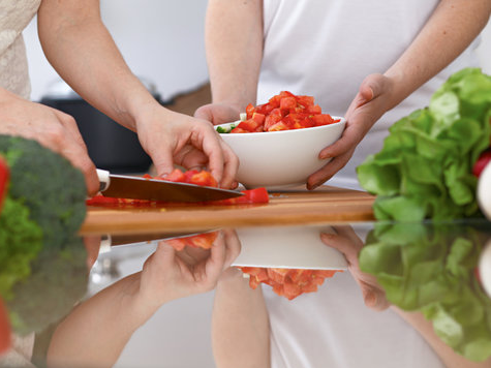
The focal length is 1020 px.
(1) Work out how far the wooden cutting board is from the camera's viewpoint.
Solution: Looks like 3.9ft.
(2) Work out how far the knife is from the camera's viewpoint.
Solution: Looks like 4.2ft.
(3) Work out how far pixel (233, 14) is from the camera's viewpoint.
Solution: Looks like 6.0ft.
